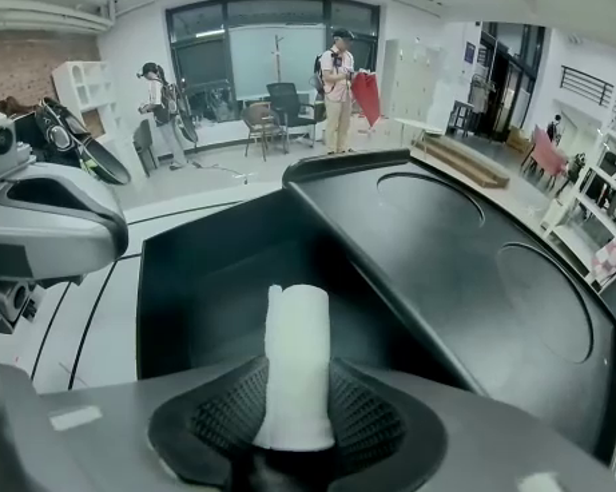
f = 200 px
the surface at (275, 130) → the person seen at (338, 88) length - 49 in
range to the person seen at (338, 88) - 74 in
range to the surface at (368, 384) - 3 in
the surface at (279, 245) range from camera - 7 in
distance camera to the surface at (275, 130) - 111 in
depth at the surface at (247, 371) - 3 in
